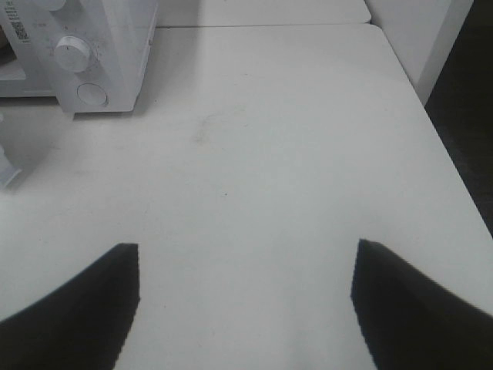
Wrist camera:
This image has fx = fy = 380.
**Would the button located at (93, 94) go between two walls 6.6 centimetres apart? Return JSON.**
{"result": true}

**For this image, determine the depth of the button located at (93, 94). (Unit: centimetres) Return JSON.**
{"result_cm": 48.9}

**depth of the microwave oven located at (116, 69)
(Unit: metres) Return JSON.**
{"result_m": 0.464}

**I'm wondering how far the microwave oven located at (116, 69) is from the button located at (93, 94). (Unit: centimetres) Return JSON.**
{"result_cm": 5.1}

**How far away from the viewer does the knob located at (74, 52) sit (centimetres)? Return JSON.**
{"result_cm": 42.6}

